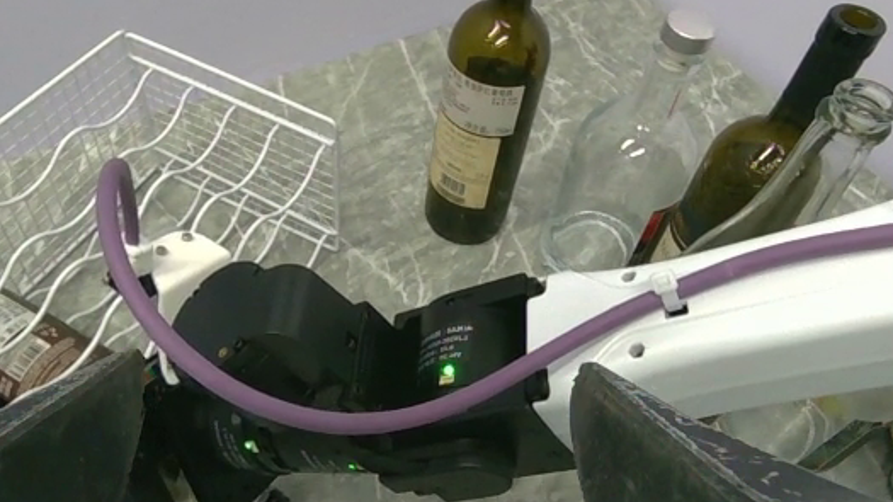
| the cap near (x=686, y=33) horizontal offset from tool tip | 19.1 cm to the right |
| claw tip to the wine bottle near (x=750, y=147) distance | 39.0 cm |
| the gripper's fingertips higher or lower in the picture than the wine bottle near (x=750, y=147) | lower |
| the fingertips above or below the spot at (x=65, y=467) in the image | above |
